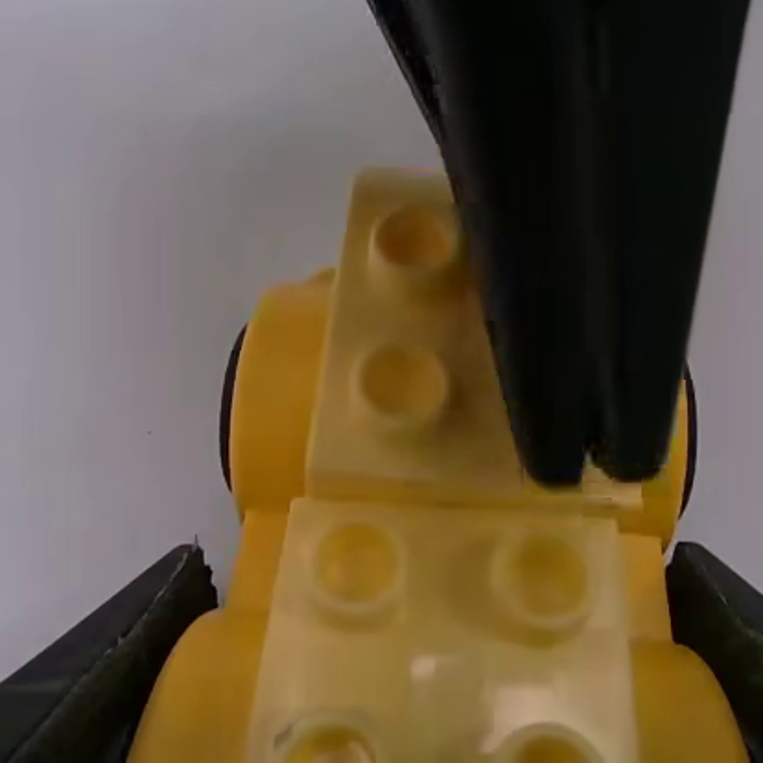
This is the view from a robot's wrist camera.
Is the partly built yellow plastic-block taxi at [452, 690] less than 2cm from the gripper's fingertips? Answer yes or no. No
